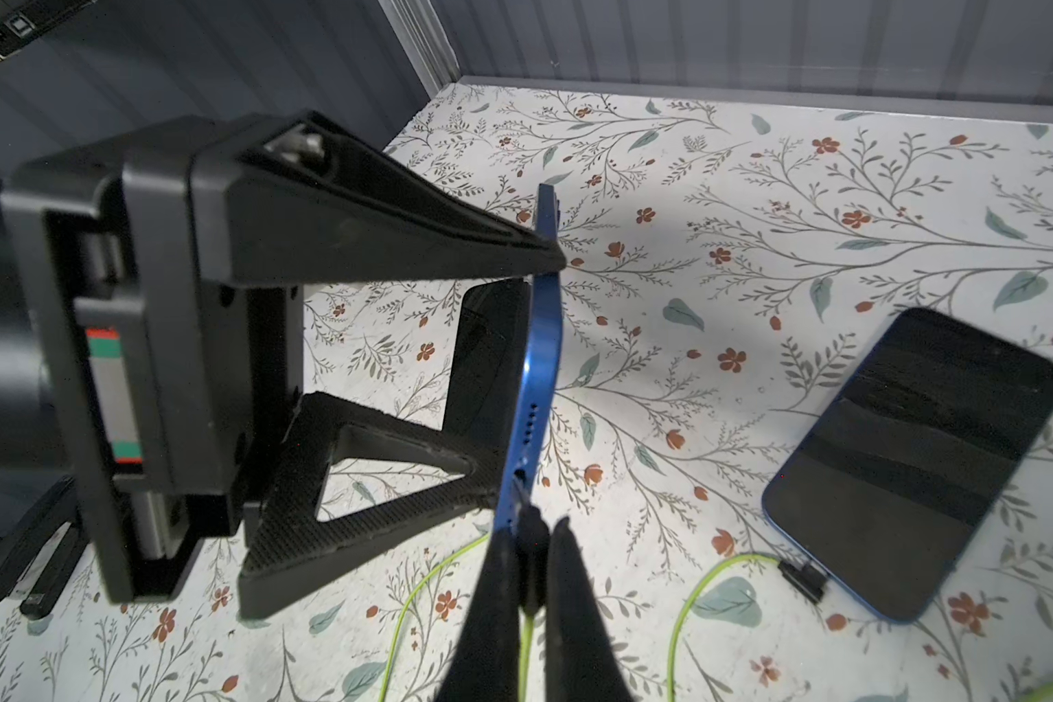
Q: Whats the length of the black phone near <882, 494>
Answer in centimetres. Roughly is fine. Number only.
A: 15
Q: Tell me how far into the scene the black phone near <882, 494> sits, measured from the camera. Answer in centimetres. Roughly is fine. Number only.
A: 22
